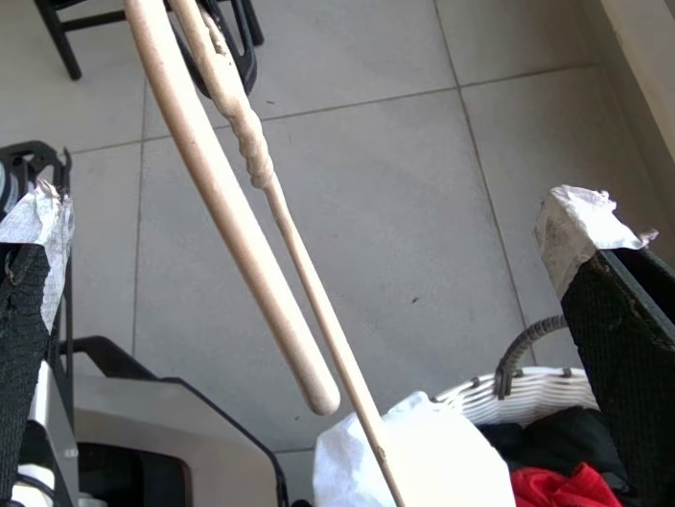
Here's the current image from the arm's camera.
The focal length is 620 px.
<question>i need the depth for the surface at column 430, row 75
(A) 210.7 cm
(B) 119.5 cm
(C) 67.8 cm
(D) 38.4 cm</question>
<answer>B</answer>
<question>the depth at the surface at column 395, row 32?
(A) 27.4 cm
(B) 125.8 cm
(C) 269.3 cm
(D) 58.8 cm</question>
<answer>B</answer>
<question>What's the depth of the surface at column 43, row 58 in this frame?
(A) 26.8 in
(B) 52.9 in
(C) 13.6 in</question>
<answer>B</answer>
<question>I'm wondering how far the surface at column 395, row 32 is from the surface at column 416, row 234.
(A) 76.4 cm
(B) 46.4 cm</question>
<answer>B</answer>
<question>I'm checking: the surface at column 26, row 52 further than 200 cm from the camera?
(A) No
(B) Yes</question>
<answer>A</answer>
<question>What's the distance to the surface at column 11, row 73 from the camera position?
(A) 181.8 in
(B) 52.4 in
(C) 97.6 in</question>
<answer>B</answer>
